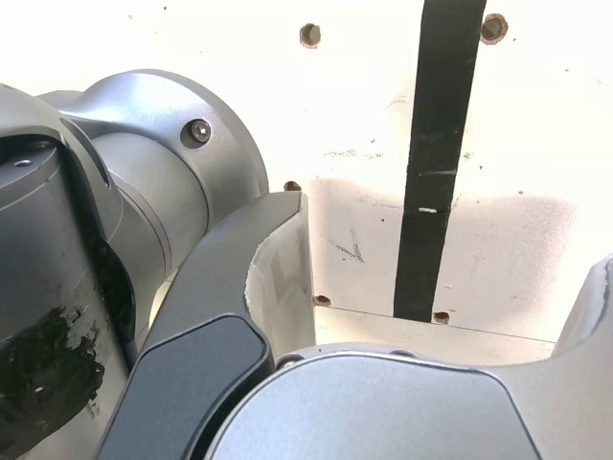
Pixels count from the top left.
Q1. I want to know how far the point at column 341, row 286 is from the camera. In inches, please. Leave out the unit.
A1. 8.0

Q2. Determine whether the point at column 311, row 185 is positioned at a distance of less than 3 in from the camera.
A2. Nope.

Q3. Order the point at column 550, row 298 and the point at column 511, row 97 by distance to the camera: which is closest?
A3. point at column 511, row 97

